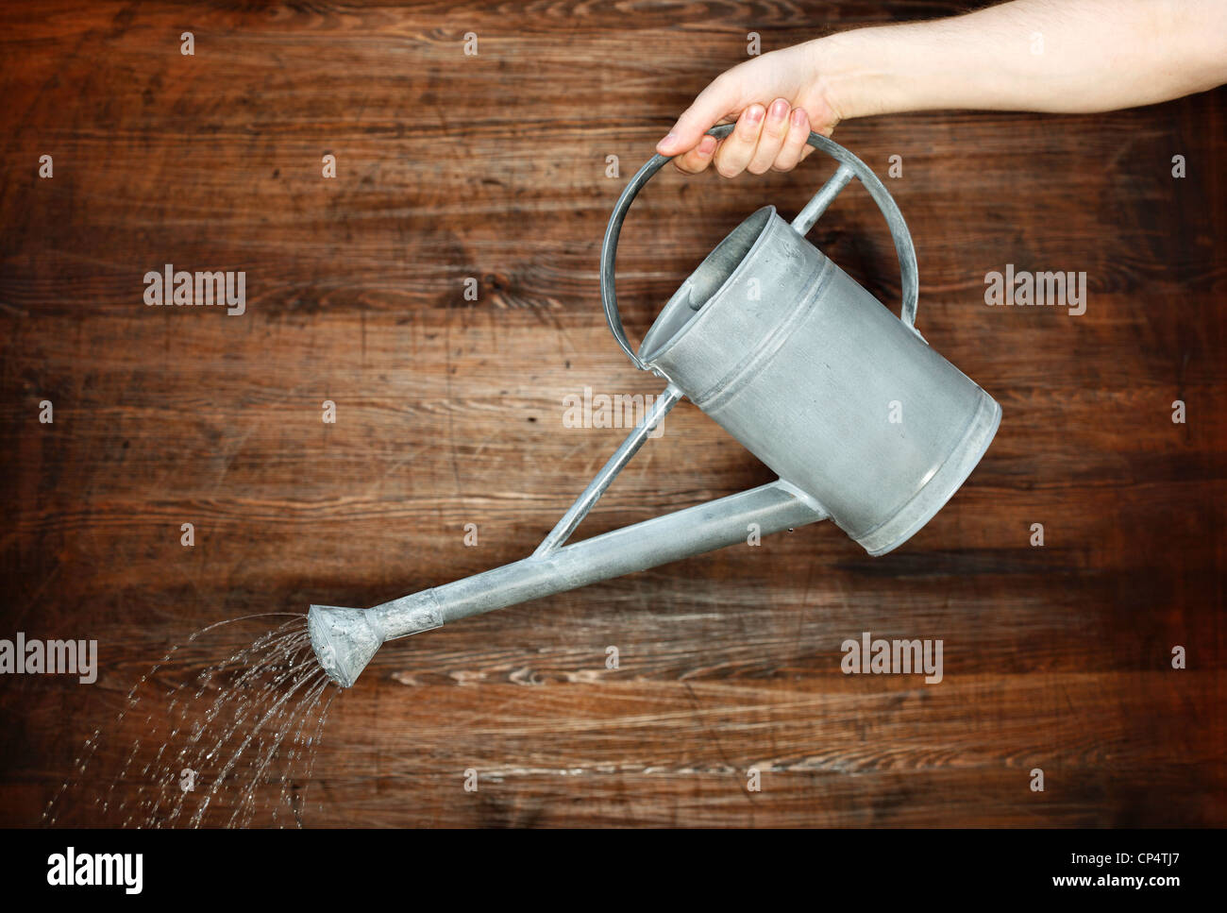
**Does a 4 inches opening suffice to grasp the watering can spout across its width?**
yes

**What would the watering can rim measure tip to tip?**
5.2 inches

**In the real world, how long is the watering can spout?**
15.2 inches

